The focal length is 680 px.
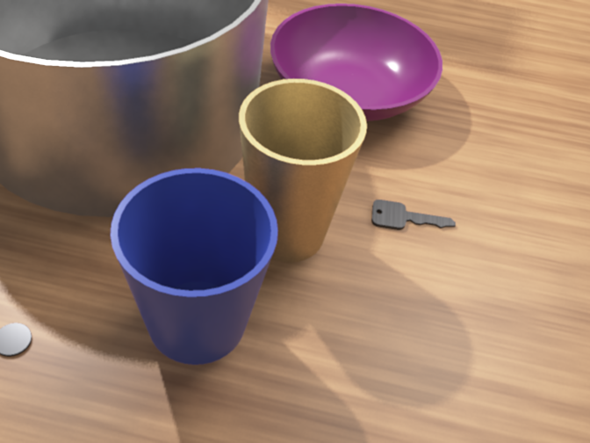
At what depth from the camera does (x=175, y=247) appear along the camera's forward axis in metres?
0.364

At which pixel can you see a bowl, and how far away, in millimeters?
(359, 55), 536 millimeters

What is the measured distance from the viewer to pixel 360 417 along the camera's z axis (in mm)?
347

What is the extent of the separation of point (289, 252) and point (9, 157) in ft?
0.562

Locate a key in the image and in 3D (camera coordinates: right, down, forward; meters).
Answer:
(400, 216), at (0.067, -0.003, 0.435)

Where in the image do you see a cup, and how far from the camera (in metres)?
(300, 134), 0.394 metres

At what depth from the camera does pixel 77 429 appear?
1.077 feet

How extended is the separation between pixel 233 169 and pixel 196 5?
140 mm

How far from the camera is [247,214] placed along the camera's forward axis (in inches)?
13.42

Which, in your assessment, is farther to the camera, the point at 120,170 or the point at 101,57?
the point at 101,57

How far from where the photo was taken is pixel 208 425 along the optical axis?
0.336 meters

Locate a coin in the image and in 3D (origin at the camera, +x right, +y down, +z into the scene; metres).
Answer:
[12, 339], at (-0.148, 0.062, 0.353)

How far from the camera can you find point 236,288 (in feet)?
0.969

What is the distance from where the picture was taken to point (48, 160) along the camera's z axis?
14.90 inches

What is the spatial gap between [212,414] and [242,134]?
5.54 inches

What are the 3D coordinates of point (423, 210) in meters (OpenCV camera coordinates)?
(0.083, -0.007, 0.444)

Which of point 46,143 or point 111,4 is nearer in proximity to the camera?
point 46,143

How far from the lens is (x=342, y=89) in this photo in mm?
510

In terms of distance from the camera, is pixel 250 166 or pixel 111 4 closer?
pixel 250 166

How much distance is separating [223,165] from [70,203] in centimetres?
9.7

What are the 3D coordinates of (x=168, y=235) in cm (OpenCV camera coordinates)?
(-6.6, 0.7, 35.5)
